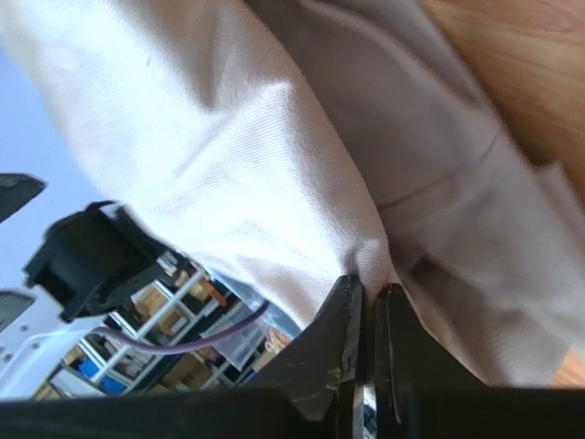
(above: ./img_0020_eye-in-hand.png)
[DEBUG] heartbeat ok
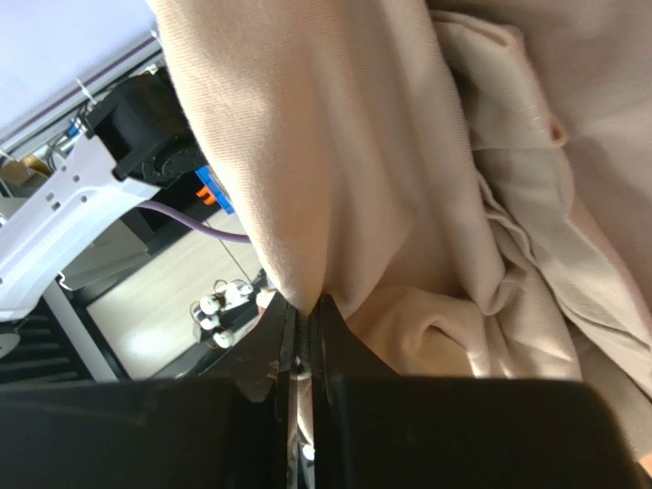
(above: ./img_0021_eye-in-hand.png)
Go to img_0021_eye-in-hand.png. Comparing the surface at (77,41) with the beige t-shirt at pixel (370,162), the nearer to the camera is the beige t-shirt at pixel (370,162).
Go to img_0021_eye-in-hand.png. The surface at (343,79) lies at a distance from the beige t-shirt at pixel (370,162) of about 25 millimeters.
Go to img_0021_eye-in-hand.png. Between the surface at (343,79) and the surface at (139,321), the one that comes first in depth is the surface at (343,79).
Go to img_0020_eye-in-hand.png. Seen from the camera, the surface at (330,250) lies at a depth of 148 millimeters.
